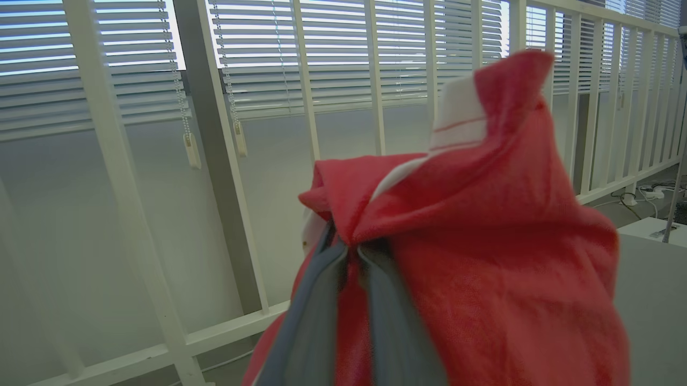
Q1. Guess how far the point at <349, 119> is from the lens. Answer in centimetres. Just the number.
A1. 75

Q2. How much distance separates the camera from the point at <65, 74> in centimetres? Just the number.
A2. 47

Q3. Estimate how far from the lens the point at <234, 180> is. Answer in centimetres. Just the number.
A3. 62

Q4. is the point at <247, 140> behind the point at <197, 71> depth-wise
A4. Yes

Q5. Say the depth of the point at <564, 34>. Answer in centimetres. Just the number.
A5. 96

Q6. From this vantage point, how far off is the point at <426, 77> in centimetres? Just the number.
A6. 79

